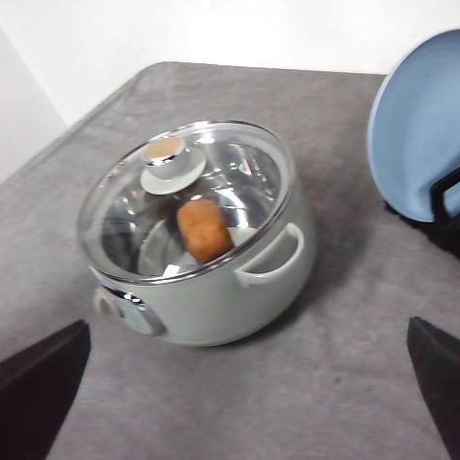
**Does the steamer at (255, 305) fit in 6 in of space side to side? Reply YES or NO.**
NO.

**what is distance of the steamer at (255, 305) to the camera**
41.3 cm.

